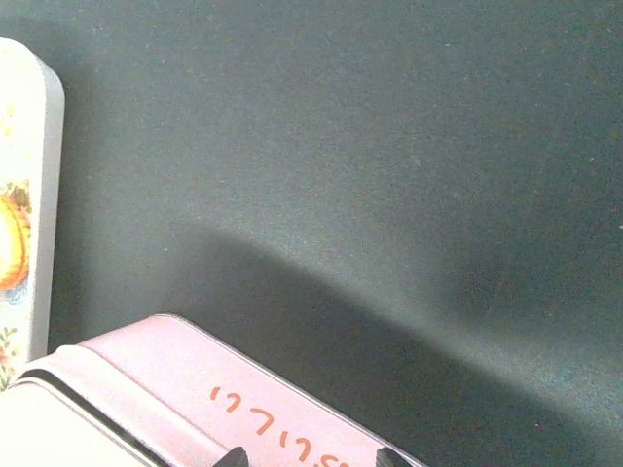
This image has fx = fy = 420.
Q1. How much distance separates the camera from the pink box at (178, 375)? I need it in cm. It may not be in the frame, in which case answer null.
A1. 13.3 centimetres

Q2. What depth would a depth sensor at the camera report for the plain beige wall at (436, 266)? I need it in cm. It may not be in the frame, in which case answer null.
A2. null

